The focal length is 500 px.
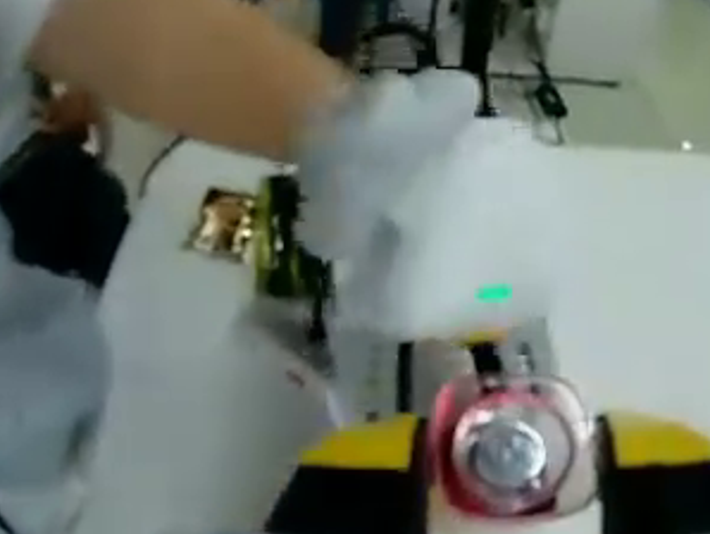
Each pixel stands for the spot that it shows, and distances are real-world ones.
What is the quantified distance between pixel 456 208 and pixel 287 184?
0.299 meters

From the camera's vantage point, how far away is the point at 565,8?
5.282 ft

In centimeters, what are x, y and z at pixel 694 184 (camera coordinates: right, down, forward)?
(31.9, -7.4, 38.9)

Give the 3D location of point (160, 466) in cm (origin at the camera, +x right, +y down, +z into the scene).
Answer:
(-12.7, 12.1, 27.5)

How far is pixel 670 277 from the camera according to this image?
1.072ft

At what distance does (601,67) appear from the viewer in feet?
5.872

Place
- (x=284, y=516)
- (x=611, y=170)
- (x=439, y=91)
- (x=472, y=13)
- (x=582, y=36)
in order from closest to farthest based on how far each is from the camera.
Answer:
(x=284, y=516), (x=439, y=91), (x=611, y=170), (x=472, y=13), (x=582, y=36)

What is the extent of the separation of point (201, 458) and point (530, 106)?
69.87 inches

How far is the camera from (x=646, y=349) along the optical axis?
0.293 m

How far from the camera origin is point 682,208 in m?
0.370

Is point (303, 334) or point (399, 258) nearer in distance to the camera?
point (399, 258)

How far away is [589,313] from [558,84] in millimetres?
1834

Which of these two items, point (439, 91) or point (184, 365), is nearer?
point (439, 91)

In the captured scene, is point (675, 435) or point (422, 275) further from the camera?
point (422, 275)

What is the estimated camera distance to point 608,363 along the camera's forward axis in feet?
0.959

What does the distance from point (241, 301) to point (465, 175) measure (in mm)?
255

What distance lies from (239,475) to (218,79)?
0.687 feet

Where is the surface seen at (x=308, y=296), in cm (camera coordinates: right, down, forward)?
(-3.2, 2.0, 34.2)

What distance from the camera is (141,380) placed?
12.23 inches

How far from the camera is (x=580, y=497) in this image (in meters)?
0.103

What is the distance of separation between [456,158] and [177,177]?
0.366 m

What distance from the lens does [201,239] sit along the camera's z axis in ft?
1.243

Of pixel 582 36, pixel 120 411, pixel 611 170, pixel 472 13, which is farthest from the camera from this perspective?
pixel 582 36
